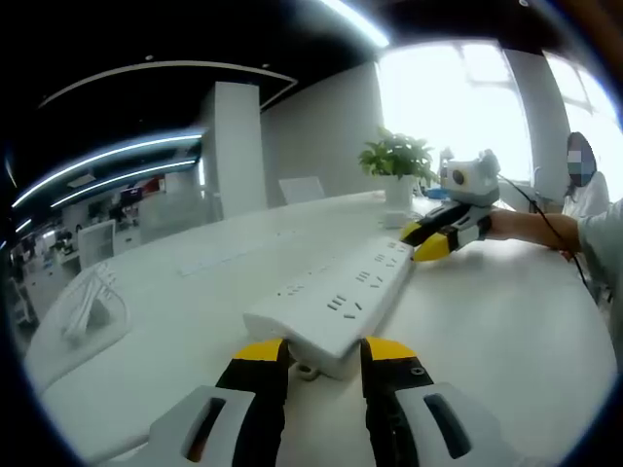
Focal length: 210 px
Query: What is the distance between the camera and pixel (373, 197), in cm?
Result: Approximately 114.5 cm.
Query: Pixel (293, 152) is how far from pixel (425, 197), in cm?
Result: Approximately 273.3 cm.
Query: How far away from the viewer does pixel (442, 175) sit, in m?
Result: 0.670 m.
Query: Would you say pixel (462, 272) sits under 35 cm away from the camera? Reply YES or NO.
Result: YES
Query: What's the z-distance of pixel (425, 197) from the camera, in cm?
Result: Somewhere near 102.8 cm.
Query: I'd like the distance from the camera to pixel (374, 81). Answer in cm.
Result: It's 188.8 cm away.
